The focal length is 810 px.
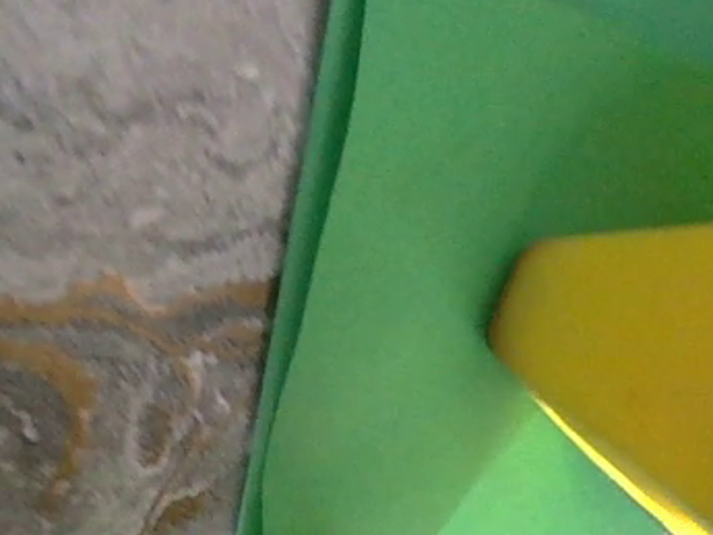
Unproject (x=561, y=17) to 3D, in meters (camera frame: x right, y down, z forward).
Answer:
(0.023, -0.028, 0.095)

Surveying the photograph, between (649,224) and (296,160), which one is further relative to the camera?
(649,224)

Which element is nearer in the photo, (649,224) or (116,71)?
(116,71)

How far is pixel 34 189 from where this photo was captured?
0.061 metres

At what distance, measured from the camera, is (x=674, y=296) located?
0.274 ft

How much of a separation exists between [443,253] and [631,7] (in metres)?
0.040

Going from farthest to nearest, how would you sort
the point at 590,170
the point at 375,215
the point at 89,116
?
the point at 590,170 → the point at 375,215 → the point at 89,116

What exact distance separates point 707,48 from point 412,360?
6.3 centimetres

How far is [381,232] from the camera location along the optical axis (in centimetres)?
8.5

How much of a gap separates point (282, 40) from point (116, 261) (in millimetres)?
24

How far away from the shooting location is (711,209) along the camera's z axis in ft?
0.420

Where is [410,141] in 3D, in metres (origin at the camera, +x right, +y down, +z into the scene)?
(0.005, -0.013, 0.085)

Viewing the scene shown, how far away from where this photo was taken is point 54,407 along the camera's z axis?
66 millimetres

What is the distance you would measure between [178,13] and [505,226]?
4.7 centimetres

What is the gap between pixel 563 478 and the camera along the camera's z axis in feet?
0.391

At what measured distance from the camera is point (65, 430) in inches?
2.65

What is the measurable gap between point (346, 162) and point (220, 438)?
0.030 metres

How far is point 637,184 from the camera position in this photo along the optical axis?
0.112 m

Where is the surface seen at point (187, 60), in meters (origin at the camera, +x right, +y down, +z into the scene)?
(-0.014, -0.017, 0.067)

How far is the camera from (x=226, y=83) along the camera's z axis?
7.0 centimetres

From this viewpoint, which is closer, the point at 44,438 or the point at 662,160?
the point at 44,438

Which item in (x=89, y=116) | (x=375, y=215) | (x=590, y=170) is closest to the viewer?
(x=89, y=116)
